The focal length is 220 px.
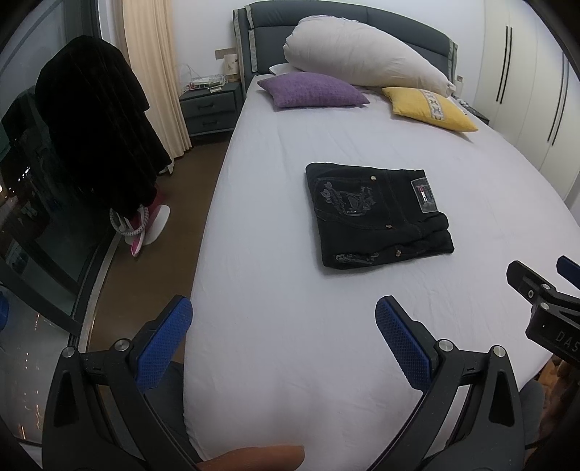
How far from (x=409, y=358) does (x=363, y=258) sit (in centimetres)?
24.3

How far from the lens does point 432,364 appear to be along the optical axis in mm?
57

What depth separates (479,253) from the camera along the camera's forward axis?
1.054ft

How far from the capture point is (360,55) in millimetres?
846

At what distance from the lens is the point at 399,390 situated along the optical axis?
19.9 cm

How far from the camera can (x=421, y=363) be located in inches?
2.47

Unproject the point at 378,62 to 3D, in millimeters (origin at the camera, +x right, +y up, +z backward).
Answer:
(475, 917, -821)

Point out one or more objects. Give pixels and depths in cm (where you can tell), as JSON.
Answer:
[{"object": "rack", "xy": [94, 123]}, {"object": "purple cushion", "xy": [311, 91]}, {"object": "large white pillow", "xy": [365, 54], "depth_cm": 83.0}, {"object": "white bed sheet", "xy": [290, 362]}, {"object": "yellow cushion", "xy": [431, 109]}, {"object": "nightstand", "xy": [210, 109]}]

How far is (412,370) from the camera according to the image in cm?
6.9

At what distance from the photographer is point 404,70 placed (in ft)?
2.551

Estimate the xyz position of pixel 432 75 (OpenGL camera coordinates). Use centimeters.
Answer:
(72.8, 81.5, -71.1)

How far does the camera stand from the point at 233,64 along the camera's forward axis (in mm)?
1505
